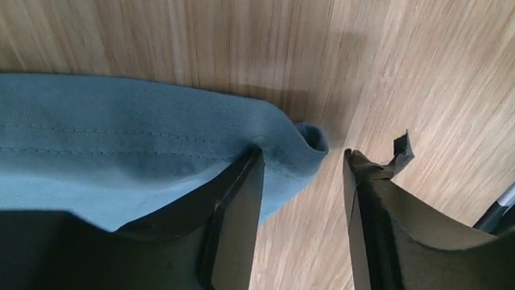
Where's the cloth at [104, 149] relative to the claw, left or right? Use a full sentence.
The cloth at [104, 149] lies to the gripper's left.
